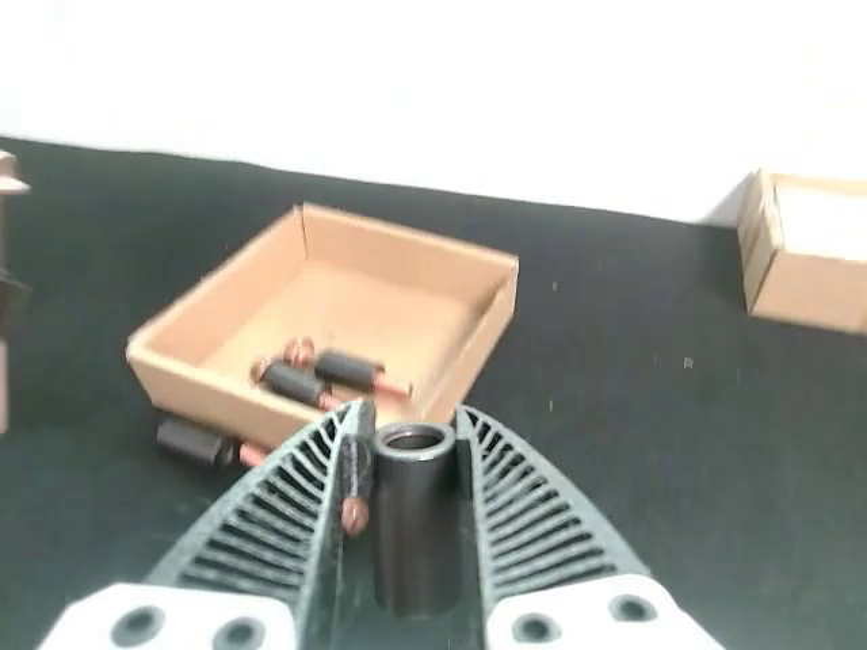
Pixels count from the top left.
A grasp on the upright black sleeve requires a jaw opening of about 18 mm.
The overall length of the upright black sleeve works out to 41 mm.
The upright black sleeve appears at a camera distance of 126 mm.
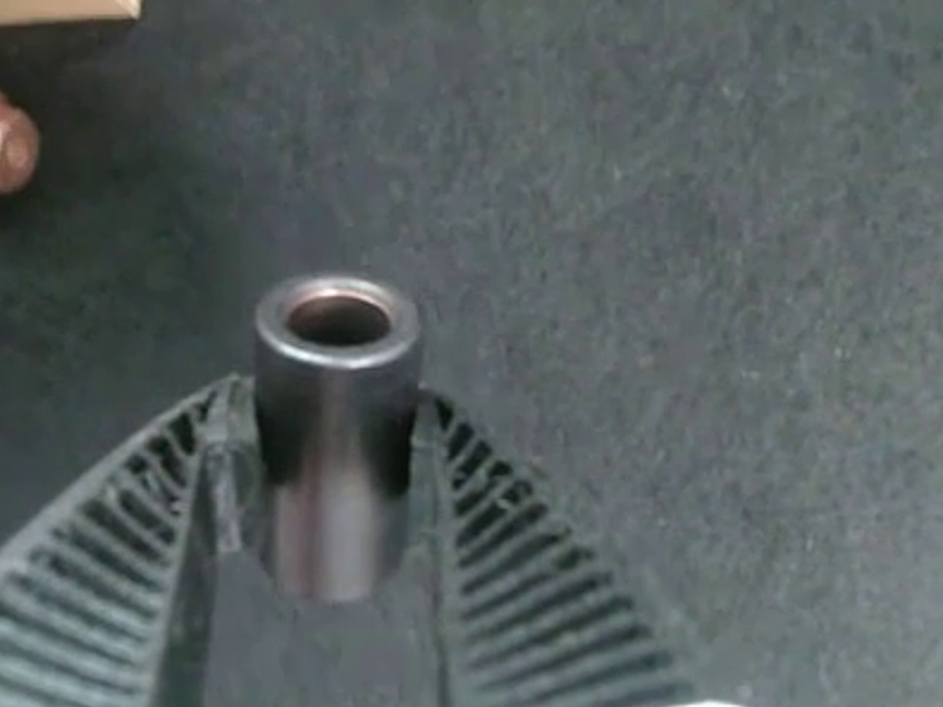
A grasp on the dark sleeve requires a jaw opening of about 17 mm.
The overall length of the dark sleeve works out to 42 mm.
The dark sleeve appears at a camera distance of 118 mm.
